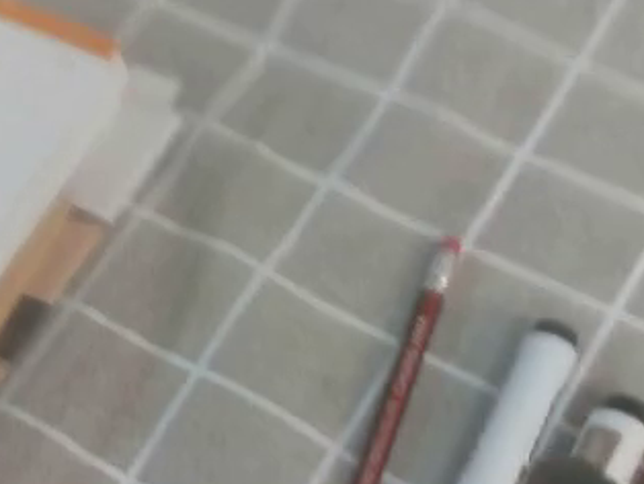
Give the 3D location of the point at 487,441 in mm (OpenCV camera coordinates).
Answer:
(45, 55, 341)

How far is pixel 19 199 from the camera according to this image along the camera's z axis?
0.354 m

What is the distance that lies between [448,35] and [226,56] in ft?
0.245

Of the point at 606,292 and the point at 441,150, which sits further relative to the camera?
the point at 441,150

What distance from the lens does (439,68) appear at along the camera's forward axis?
0.422 metres

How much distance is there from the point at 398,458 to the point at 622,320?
78 mm

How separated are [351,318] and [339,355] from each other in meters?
0.013

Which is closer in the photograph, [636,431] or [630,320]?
[636,431]

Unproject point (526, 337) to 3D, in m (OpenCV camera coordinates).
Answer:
(0.058, 0.027, 0.360)

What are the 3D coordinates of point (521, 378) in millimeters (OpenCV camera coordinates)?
(55, 38, 349)

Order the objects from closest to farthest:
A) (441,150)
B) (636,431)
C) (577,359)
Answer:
(636,431) < (577,359) < (441,150)

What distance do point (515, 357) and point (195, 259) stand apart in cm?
10.2

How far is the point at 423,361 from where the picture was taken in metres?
0.366

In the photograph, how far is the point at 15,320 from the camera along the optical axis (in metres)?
0.374

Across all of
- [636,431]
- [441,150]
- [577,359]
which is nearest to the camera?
[636,431]

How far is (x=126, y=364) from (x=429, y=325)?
0.091 meters

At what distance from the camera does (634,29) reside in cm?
42.7

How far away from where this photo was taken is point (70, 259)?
1.262 feet

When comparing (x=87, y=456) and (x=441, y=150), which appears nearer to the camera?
(x=87, y=456)

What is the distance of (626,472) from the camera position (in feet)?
1.098

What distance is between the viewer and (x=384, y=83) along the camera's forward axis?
42.0 centimetres

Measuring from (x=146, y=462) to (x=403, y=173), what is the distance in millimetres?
124

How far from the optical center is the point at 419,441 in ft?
1.158
